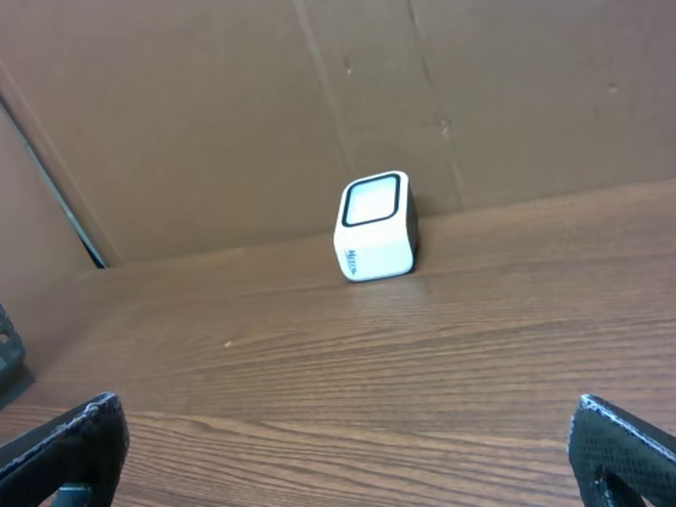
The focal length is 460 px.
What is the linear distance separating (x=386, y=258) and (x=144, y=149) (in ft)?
1.793

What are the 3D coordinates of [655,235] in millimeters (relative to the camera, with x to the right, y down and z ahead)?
(304, -17, 428)

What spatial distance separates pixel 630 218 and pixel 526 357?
229 mm

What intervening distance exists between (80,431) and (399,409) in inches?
11.73

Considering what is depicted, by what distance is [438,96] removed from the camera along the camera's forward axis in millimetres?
573

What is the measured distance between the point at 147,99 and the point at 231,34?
0.714ft

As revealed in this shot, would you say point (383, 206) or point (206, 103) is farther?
point (206, 103)

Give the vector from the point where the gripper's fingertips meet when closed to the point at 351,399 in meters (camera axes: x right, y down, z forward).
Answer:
(0.010, 0.086, 0.283)

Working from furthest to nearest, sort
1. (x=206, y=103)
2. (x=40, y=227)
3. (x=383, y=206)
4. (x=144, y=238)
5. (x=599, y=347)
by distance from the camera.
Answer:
1. (x=40, y=227)
2. (x=144, y=238)
3. (x=206, y=103)
4. (x=383, y=206)
5. (x=599, y=347)

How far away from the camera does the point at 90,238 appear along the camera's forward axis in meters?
1.045

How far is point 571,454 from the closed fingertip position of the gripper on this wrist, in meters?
0.048

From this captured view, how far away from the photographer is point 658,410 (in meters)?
0.273

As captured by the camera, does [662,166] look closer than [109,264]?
Yes

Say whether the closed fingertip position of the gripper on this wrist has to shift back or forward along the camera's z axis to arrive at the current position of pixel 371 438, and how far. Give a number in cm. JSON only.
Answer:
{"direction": "forward", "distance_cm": 23.9}

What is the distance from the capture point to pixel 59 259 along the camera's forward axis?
1066 mm

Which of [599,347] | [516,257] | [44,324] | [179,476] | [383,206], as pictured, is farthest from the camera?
[44,324]

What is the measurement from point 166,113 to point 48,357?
0.423 meters

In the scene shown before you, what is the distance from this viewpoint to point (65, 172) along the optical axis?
96.6cm

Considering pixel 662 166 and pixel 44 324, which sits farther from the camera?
pixel 44 324

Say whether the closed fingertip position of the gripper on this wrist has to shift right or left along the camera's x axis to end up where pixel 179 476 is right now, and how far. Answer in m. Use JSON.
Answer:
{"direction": "left", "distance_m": 0.128}

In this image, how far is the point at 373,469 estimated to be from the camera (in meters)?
0.309

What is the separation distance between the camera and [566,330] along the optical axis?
0.360 meters

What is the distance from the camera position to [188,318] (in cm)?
63.1

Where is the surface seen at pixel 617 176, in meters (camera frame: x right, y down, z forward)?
(0.334, -0.092, 0.534)

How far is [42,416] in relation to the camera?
531mm

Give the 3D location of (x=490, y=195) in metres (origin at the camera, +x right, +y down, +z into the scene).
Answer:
(0.205, -0.078, 0.608)

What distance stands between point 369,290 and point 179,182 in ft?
1.581
